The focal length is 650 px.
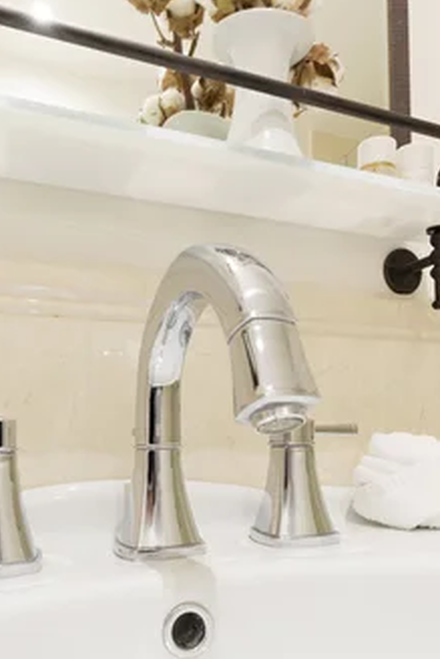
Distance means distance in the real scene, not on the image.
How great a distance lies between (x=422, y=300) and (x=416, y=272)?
0.04 meters

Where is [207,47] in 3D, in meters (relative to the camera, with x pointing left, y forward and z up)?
(0.02, 0.83, 0.32)

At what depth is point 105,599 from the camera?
1.19ft

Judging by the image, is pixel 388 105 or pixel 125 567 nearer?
pixel 125 567

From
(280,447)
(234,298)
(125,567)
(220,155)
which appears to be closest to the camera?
(234,298)

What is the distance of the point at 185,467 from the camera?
643mm

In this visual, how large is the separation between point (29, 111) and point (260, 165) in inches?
8.4

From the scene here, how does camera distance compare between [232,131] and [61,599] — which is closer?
[61,599]

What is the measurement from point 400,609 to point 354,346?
38cm

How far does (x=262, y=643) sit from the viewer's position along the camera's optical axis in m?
0.40

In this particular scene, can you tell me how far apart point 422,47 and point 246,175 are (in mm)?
447

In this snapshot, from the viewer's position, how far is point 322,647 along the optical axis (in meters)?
0.41

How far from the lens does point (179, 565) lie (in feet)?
1.34

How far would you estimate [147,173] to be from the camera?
2.10ft

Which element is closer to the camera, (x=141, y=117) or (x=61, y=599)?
(x=61, y=599)

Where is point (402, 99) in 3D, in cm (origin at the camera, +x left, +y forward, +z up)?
(-24, 92, 29)

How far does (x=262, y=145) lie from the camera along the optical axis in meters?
0.69

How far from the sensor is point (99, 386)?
627mm

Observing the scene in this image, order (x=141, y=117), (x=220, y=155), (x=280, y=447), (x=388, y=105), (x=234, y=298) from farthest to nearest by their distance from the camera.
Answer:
(x=388, y=105) > (x=141, y=117) > (x=220, y=155) > (x=280, y=447) > (x=234, y=298)

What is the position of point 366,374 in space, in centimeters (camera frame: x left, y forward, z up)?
(-17, 76, -5)

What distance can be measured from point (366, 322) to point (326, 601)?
42 centimetres

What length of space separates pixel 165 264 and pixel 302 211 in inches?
6.3

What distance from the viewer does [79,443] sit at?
0.61 metres
